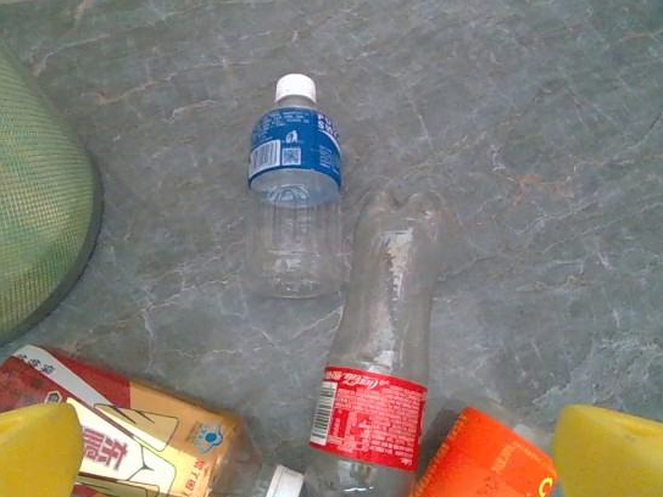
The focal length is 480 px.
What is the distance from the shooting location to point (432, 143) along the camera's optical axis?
382mm

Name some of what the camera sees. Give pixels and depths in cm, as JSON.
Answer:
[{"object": "orange-wrapped bottle", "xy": [475, 485], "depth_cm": 24.4}, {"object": "red-label bottle", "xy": [378, 375], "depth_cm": 26.1}, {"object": "blue-label bottle", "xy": [295, 193], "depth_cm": 30.0}]

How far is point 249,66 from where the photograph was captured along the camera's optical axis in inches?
16.11

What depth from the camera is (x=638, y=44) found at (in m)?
0.416

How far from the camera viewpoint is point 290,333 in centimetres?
33.0

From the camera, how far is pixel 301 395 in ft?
1.035

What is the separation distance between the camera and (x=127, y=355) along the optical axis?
324 mm

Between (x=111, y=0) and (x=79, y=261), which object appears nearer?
(x=79, y=261)

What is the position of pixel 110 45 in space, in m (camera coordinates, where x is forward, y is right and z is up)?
(0.418, -0.199, 0.182)

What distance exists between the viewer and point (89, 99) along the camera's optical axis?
39.8 centimetres

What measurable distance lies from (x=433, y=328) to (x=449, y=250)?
0.195 feet

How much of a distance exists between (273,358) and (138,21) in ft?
1.088

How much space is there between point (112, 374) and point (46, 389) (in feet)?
0.112

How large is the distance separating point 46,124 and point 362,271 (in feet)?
0.711

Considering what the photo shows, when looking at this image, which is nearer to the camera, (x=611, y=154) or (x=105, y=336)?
(x=105, y=336)

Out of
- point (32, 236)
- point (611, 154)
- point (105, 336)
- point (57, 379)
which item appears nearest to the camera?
point (57, 379)

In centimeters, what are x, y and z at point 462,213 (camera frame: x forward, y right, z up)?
(36.1, 9.8, 2.6)

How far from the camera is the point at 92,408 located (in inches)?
9.88
